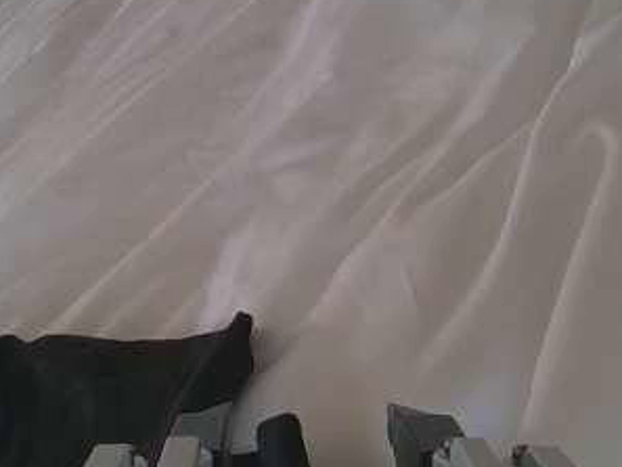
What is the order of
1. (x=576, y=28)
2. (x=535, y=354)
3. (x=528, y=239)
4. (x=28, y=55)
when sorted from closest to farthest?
(x=535, y=354)
(x=528, y=239)
(x=576, y=28)
(x=28, y=55)

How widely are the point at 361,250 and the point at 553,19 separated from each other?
0.172m

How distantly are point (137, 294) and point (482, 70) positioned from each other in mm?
199

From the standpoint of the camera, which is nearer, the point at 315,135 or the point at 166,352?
the point at 166,352

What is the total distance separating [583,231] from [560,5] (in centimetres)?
19.5

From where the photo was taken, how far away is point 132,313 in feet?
1.273

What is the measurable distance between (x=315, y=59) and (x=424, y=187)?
0.203 metres

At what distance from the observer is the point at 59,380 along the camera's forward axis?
1.168ft

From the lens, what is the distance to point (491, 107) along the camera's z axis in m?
0.362

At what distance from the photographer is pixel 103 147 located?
55.5cm

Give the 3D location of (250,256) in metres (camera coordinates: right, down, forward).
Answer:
(-0.028, 0.011, 0.372)

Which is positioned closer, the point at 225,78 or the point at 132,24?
the point at 225,78

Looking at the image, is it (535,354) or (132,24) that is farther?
(132,24)

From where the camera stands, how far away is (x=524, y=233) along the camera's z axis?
27.4 cm

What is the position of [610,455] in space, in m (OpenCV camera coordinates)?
(0.074, 0.055, 0.205)

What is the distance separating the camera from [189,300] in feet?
1.223

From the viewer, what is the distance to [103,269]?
436 millimetres

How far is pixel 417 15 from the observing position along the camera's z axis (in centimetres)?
48.5

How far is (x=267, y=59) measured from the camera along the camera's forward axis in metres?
0.545

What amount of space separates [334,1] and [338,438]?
1.259ft

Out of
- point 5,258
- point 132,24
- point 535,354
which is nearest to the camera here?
point 535,354

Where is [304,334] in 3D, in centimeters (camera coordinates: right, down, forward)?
(-0.3, 3.7, 30.1)

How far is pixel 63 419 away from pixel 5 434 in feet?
0.101
